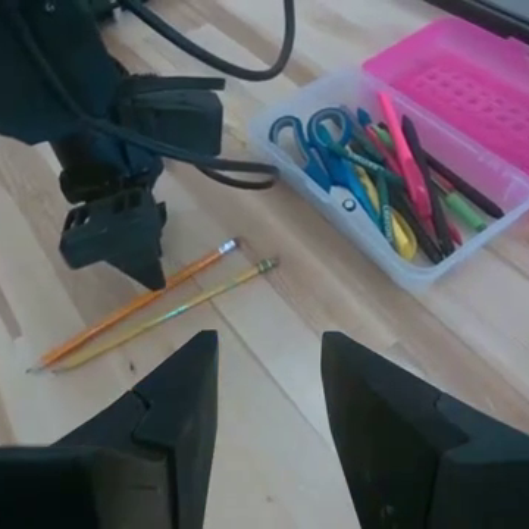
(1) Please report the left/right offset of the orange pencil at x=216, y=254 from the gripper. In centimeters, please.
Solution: 1.8 to the left
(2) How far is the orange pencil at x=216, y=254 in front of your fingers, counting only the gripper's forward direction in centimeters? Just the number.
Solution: 27.5
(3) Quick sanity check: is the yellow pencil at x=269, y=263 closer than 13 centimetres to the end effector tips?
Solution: No.
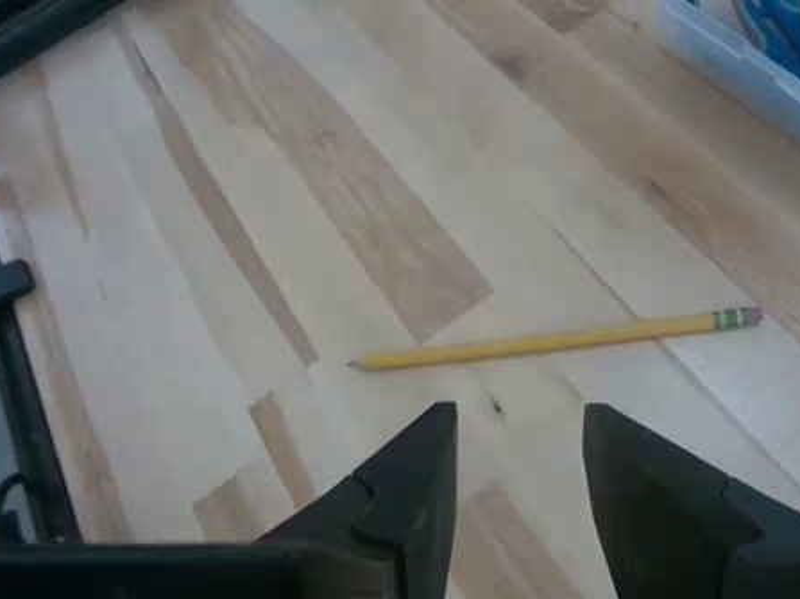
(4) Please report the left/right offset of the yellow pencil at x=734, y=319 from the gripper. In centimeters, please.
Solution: 10.9 to the right
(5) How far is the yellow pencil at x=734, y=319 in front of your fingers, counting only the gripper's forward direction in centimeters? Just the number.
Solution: 14.6
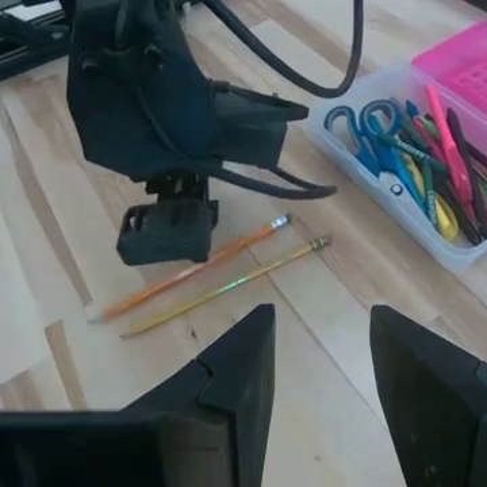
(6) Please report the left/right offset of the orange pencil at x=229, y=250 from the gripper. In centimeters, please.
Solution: 5.7 to the left
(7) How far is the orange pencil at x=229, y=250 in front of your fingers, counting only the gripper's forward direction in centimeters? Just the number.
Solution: 26.4
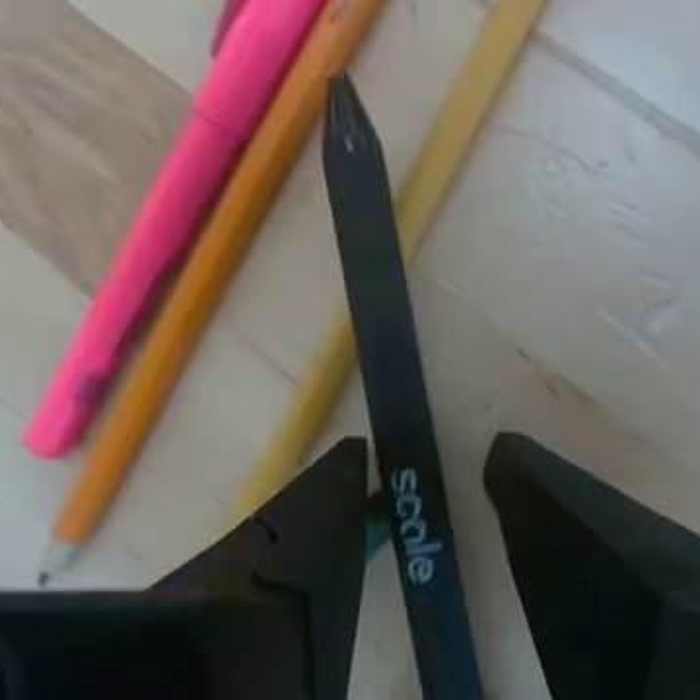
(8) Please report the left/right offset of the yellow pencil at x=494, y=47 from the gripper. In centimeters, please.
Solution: 0.7 to the right
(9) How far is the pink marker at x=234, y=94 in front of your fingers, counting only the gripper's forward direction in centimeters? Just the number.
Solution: 0.6
